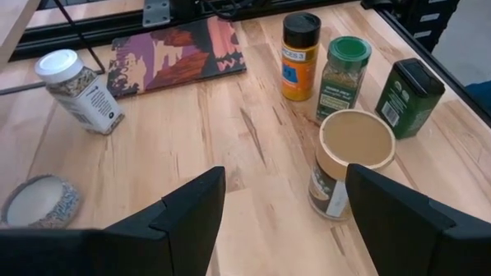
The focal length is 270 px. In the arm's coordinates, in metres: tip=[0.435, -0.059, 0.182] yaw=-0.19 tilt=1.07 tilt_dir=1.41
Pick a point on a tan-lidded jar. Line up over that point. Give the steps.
Tan-lidded jar: at (355, 135)
Going straight down, the gripper lands: below the image
Offset right in the image ≈ 0.059 m
Offset up in the image ≈ 0.081 m
Image right, in the arm's axes = (cos(yaw), sin(yaw)) = (cos(-0.19), sin(-0.19)) = (0.982, -0.189)
Image up, in the arm's axes = (-sin(yaw), cos(yaw)) = (0.189, 0.982)
Move = offset right × image right + offset up × image up = 0.059 × (0.982, -0.189) + 0.081 × (0.189, 0.982) = (0.073, 0.068) m
New position = tip + move = (0.435, -0.059) + (0.073, 0.068) = (0.508, 0.009) m
Distance to move = √(0.073² + 0.068²) = 0.100 m
Lined up before the move (within 0.02 m)? 0.100 ≥ 0.02, so no
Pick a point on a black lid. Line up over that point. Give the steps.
Black lid: at (302, 22)
Going straight down, the gripper lands: below the image
Offset right in the image ≈ 0.030 m
Offset up in the image ≈ 0.238 m
Image right, in the arm's axes = (cos(yaw), sin(yaw)) = (cos(-0.19), sin(-0.19)) = (0.982, -0.189)
Image up, in the arm's axes = (-sin(yaw), cos(yaw)) = (0.189, 0.982)
Move = offset right × image right + offset up × image up = 0.030 × (0.982, -0.189) + 0.238 × (0.189, 0.982) = (0.074, 0.228) m
New position = tip + move = (0.435, -0.059) + (0.074, 0.228) = (0.509, 0.169) m
Distance to move = √(0.074² + 0.228²) = 0.240 m
Lined up before the move (within 0.02 m)? 0.240 ≥ 0.02, so no
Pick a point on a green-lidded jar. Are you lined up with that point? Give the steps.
Green-lidded jar: at (349, 49)
Going straight down, the gripper lands: below the image
Offset right in the image ≈ 0.075 m
Offset up in the image ≈ 0.191 m
Image right, in the arm's axes = (cos(yaw), sin(yaw)) = (cos(-0.19), sin(-0.19)) = (0.982, -0.189)
Image up, in the arm's axes = (-sin(yaw), cos(yaw)) = (0.189, 0.982)
Move = offset right × image right + offset up × image up = 0.075 × (0.982, -0.189) + 0.191 × (0.189, 0.982) = (0.110, 0.173) m
New position = tip + move = (0.435, -0.059) + (0.110, 0.173) = (0.545, 0.114) m
Distance to move = √(0.110² + 0.173²) = 0.205 m
Lined up (within 0.02 m)? 0.205 ≥ 0.02, so no
